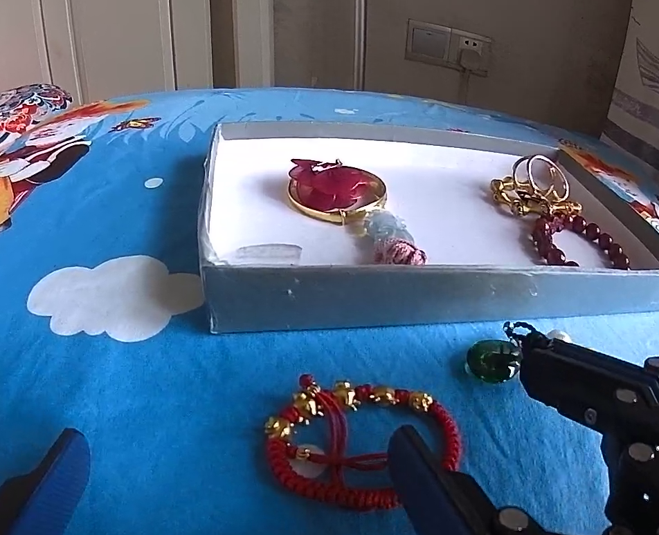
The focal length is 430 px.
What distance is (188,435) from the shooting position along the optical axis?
0.12 m

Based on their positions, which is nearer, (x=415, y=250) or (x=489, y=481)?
(x=489, y=481)

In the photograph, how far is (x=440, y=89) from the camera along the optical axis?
827mm

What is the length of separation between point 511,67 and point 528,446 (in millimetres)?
871

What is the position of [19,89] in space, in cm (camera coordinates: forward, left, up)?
(60.5, 56.0, 36.9)

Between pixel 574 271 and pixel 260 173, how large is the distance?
0.19m

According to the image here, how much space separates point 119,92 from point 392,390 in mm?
931

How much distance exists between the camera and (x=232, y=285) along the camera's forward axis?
148mm

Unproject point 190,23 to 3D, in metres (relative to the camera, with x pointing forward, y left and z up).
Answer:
(0.731, 0.248, 0.505)

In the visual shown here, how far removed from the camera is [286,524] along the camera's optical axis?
0.347 ft

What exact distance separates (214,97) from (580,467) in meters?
0.45

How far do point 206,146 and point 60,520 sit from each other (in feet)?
1.00

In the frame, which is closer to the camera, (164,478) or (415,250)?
(164,478)

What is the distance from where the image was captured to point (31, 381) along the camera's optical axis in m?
0.13

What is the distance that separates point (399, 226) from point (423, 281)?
0.06m

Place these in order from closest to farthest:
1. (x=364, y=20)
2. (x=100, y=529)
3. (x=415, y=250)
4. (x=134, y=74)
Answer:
1. (x=100, y=529)
2. (x=415, y=250)
3. (x=364, y=20)
4. (x=134, y=74)

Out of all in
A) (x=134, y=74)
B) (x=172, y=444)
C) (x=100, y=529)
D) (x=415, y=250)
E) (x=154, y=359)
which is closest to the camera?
(x=100, y=529)

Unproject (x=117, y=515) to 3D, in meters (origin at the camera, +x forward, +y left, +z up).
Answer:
(0.098, 0.060, -0.073)

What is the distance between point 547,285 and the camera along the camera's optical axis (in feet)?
0.58

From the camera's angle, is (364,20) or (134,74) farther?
(134,74)

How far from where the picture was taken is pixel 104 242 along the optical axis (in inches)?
8.25

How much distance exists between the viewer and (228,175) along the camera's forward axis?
0.842ft

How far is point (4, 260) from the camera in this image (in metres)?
0.19
